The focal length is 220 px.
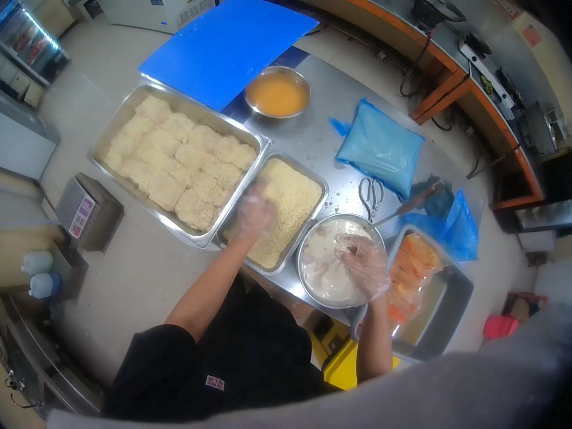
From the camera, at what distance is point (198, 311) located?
1.173 ft

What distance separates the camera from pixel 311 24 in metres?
0.60

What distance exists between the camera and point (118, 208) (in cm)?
120.6

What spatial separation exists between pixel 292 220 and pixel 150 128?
53.9 centimetres

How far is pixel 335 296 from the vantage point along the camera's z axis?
0.53 meters

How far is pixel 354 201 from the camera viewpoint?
2.193ft

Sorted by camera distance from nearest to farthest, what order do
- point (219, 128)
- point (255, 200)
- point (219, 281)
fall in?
point (219, 281) < point (255, 200) < point (219, 128)

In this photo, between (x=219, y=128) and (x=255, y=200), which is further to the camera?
(x=219, y=128)

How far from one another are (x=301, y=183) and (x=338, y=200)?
0.13m

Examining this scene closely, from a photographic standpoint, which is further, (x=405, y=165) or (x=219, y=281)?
(x=405, y=165)

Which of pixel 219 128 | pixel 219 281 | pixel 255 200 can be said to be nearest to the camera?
pixel 219 281

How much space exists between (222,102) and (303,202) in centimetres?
36.8

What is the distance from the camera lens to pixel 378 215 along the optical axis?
663 millimetres

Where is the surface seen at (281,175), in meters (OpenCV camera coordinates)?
(-0.013, -0.108, 0.611)

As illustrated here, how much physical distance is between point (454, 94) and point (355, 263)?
206.5 centimetres

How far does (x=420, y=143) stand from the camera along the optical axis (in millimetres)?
668

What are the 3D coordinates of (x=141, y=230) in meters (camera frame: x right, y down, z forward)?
(-0.993, 0.113, 1.285)

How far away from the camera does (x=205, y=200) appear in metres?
0.56

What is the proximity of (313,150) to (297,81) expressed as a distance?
0.22m

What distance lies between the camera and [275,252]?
0.60 metres

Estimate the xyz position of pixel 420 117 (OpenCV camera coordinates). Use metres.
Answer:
(1.197, -0.839, 1.539)

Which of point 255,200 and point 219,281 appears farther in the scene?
point 255,200

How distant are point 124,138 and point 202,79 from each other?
1.045ft
